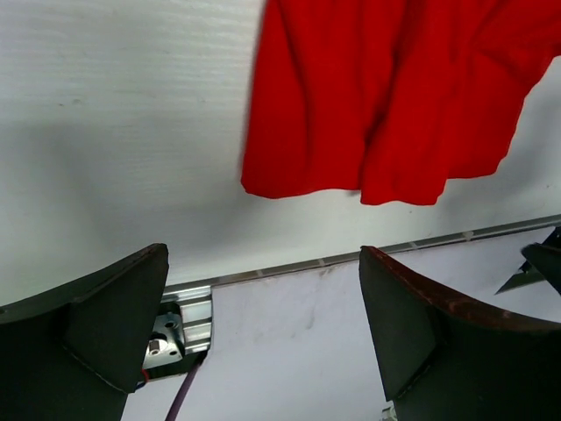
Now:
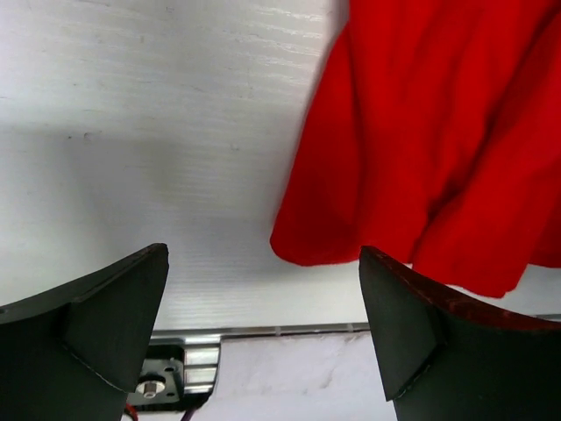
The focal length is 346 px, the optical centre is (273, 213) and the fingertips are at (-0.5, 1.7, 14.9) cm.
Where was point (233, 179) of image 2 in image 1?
[203, 129]
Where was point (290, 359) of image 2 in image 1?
[275, 300]
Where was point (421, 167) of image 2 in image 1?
[351, 100]
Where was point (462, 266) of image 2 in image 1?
[399, 183]
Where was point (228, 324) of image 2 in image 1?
[215, 274]
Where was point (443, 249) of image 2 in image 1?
[381, 169]
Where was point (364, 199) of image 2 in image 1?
[312, 134]
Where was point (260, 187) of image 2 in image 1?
[226, 133]
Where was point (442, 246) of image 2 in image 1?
[380, 166]
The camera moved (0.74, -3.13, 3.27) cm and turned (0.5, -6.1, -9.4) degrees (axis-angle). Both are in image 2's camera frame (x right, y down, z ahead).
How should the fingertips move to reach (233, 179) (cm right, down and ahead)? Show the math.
Match in image 1: (203, 129)
Lens distortion: small
Without the rotation = (203, 129) rotated by (-0.5, 6.1, 9.4) degrees = (255, 126)
Parallax in y = 126 - 179 = -53 px
Pixels from centre = 126 - 213 = -87 px
Depth = (focal length × move down - pixels from centre × move ahead) / parallax = (346 × (-3.13) - (-87) × 3.27) / (-53) = (-1082.98 - (-284.49)) / (-53) = -798.49 / (-53) = 15.1 cm
Right of the camera = (x - centre x) × depth / focal length = (233 - 273) × 15.1 / 346 = -1.7 cm
Down from the camera = (y - centre y) × depth / focal length = (179 - 213) × 15.1 / 346 = -1.5 cm
Offset = (right, down, depth) - fingertips = (-1.7, -1.5, 15.1) - (-0.5, 1.7, 14.9) = (-1.2, -3.2, 0.2) cm
Between the fingers? no
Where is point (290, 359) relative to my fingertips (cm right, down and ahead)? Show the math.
Match in image 1: (275, 300)
Lens distortion: small
Without the rotation = (275, 300) rotated by (-0.5, 6.1, 9.4) degrees = (297, 306)
Parallax in y = 306 - 359 = -53 px
Pixels from centre = 306 - 213 = 93 px
Depth = (focal length × move down - pixels from centre × move ahead) / parallax = (346 × (-3.13) - 93 × 3.27) / (-53) = (-1082.98 - 304.11) / (-53) = -1387.09 / (-53) = 26.2 cm
Right of the camera = (x - centre x) × depth / focal length = (290 - 273) × 26.2 / 346 = 1.3 cm
Down from the camera = (y - centre y) × depth / focal length = (359 - 213) × 26.2 / 346 = 11.1 cm
Offset = (right, down, depth) - fingertips = (1.3, 11.1, 26.2) - (-0.5, 1.7, 14.9) = (1.8, 9.4, 11.3) cm
Between the fingers? no
